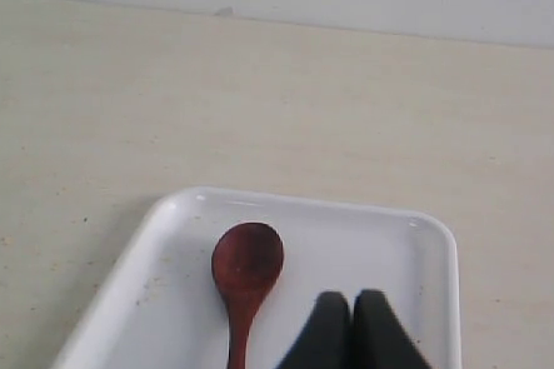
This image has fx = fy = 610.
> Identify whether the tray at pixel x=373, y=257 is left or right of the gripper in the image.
right
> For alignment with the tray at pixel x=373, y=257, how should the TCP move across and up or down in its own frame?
0.5 inches right, then 4.5 inches down
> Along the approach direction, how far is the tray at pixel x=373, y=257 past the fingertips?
9.4 inches
